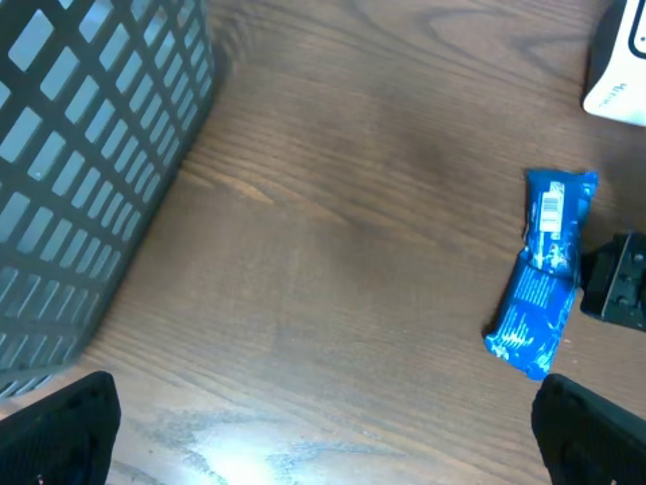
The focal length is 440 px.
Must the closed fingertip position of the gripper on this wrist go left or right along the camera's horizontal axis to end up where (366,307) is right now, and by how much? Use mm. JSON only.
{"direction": "right", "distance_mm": 40}

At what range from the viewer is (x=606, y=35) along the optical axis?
424 mm

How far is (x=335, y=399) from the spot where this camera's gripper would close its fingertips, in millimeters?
299

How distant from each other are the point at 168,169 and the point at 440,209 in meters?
0.26

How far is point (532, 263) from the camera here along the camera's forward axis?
0.39m

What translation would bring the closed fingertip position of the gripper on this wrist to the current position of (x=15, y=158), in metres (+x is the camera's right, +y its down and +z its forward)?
(-0.146, -0.074, 0.112)

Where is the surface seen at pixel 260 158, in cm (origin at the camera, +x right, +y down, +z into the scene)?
(-6.3, -8.4, 43.8)

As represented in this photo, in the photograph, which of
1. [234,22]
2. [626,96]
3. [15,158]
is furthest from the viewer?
[234,22]

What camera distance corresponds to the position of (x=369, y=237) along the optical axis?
0.41 m

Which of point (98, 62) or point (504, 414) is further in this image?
point (504, 414)

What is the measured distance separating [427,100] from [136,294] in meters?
0.35

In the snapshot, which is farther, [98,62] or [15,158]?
[98,62]

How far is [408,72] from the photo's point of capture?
0.47 meters

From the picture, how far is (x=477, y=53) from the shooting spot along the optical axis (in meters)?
0.47

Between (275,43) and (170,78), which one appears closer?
(170,78)

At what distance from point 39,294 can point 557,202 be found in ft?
1.36

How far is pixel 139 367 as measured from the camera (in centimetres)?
38.3

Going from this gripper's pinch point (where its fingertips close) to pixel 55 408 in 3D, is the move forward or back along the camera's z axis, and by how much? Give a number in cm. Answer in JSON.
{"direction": "back", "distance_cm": 1.7}

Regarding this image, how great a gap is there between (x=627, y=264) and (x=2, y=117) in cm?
37.6

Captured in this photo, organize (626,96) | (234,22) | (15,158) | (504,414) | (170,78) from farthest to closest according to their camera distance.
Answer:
1. (234,22)
2. (626,96)
3. (504,414)
4. (170,78)
5. (15,158)

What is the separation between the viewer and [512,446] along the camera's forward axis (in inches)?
14.38

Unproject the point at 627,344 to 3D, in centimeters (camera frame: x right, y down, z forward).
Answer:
(27.4, 9.1, 38.8)

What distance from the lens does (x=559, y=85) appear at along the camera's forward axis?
1.510 feet

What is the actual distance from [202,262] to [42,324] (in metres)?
0.15

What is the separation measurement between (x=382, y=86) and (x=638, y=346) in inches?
13.63

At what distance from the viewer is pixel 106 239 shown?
0.33 metres

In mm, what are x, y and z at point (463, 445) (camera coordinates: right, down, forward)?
(118, 171, 366)
